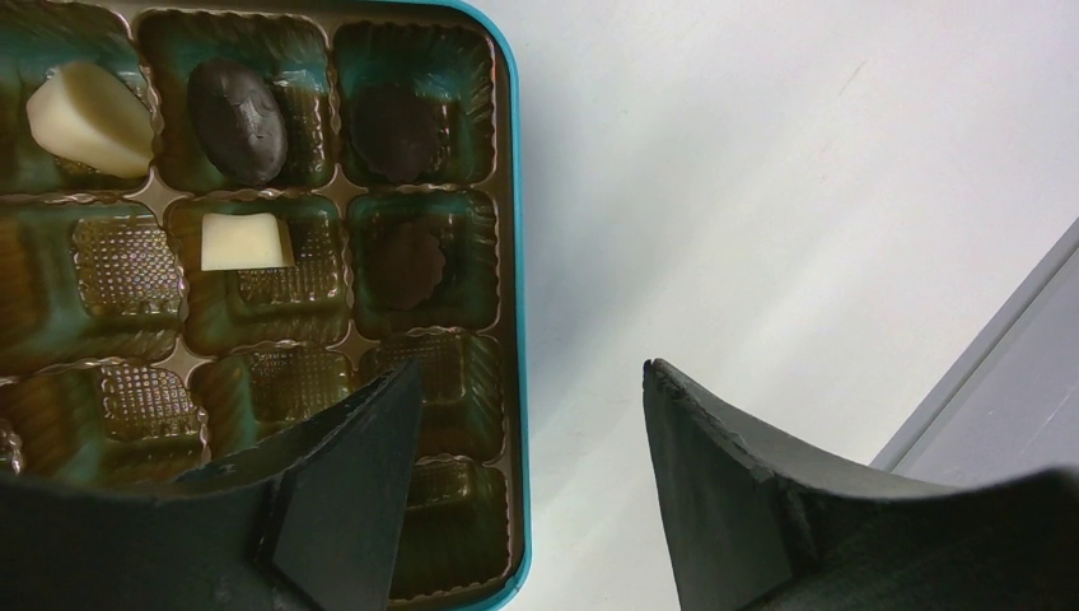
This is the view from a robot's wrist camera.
[request] Relative to the tray near (169, 359), is the camera's pointing error a rightward one?
[reply] yes
[request] To drag the tray near (169, 359) away from the centre of the photo, which way should it be pulled, left or right?
[reply] left
